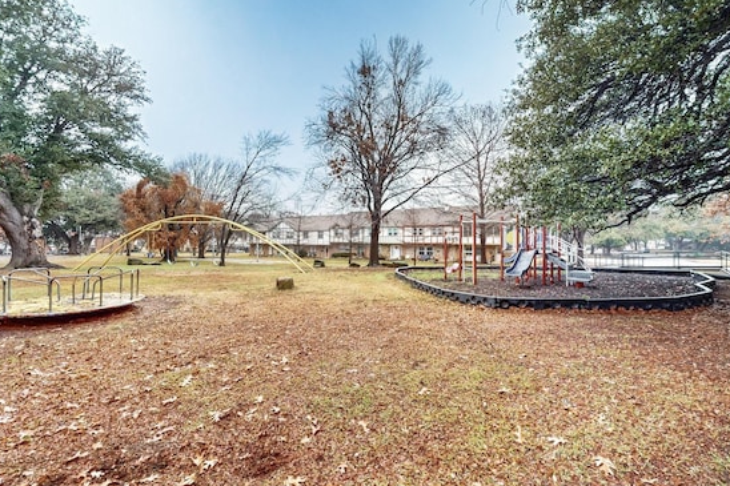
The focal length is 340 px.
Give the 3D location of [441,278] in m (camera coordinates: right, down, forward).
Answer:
(2.95, 1.35, 12.76)

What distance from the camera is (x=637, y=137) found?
5.74 metres

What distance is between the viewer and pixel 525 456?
7.82 feet

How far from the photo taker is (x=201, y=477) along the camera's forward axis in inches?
92.6

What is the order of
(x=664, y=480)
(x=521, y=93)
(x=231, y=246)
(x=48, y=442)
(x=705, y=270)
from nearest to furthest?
(x=664, y=480), (x=48, y=442), (x=521, y=93), (x=705, y=270), (x=231, y=246)

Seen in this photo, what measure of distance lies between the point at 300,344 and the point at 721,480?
4.52 metres

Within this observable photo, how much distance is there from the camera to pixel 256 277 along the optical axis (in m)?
15.2

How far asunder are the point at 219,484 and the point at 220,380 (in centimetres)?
181

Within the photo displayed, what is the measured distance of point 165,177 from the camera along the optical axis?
20.8m

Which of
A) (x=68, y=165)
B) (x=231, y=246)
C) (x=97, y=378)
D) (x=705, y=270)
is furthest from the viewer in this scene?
(x=231, y=246)

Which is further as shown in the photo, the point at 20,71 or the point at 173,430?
the point at 20,71

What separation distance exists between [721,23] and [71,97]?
22554mm

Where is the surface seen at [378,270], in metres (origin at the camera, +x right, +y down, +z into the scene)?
(0.84, 1.49, 18.35)

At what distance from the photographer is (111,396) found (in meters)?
3.63

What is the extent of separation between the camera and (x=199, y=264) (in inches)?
1008

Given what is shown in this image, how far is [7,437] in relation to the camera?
2925mm

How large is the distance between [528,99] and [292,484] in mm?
10015

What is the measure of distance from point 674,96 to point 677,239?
60.6 meters

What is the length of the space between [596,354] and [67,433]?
570 centimetres

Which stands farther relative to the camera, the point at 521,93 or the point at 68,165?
the point at 68,165

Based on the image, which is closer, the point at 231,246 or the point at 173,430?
the point at 173,430

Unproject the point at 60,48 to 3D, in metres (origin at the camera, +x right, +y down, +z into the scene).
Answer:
(-14.73, -9.50, 17.61)

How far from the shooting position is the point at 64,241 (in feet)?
140
